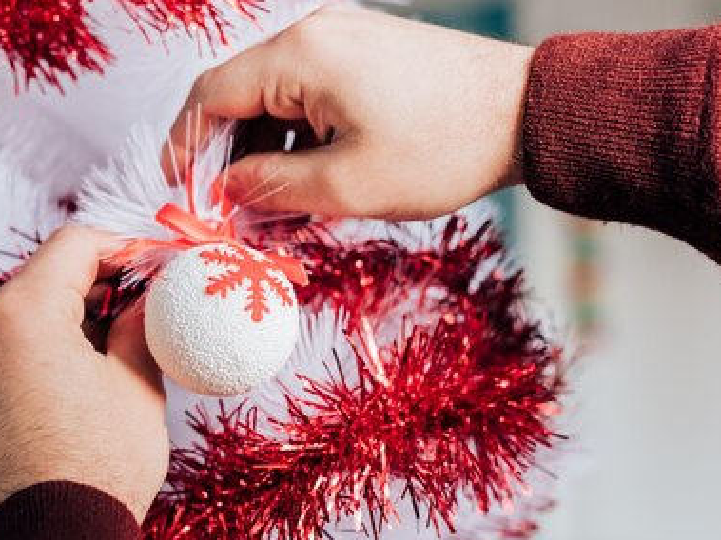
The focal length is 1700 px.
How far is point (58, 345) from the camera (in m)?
0.69
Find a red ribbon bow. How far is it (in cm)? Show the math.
Pixel: (204, 234)
Edges: (128, 244), (303, 263)
Size in pixels = sqrt((303 - 128)^2 + (263 - 244)^2) = 176 px
True size: about 7.4 cm
Depth = focal length * true size / size in pixels = 1700 * 7.4 / 176 = 71.5 cm
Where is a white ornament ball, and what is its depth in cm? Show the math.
Pixel: (221, 320)
Edges: (145, 329), (295, 310)
Size in pixels = sqrt((295 - 145)^2 + (329 - 310)^2) = 151 px
True size: about 6.0 cm
Depth = focal length * true size / size in pixels = 1700 * 6.0 / 151 = 67.5 cm
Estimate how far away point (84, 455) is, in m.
0.68
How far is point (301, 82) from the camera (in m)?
0.76
